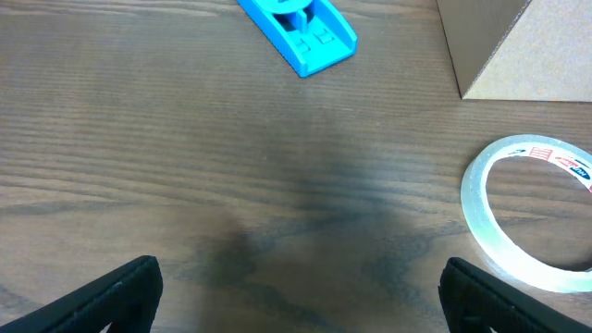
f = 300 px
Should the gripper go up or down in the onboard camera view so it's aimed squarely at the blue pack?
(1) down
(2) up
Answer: (2) up
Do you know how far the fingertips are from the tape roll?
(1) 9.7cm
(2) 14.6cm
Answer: (2) 14.6cm
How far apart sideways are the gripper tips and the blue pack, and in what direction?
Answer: 0.6cm right.
